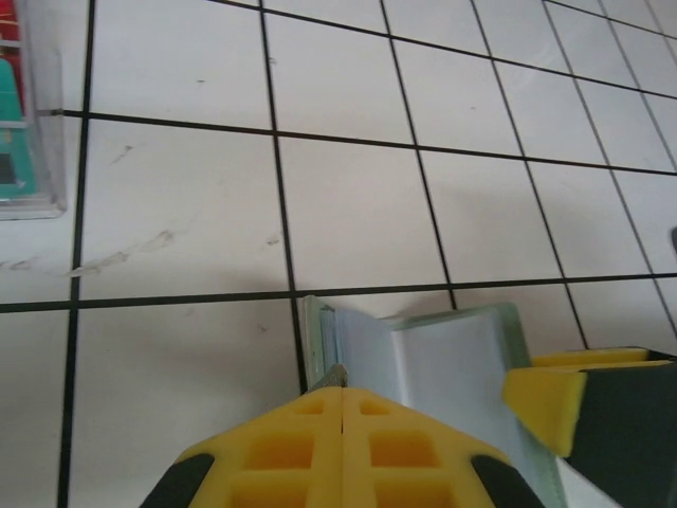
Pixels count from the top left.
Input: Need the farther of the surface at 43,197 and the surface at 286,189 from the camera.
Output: surface at 286,189
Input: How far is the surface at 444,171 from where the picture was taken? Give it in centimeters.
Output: 28.9
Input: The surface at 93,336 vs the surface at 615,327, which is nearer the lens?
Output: surface at 93,336
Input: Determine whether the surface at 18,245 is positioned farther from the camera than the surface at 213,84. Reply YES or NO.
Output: NO
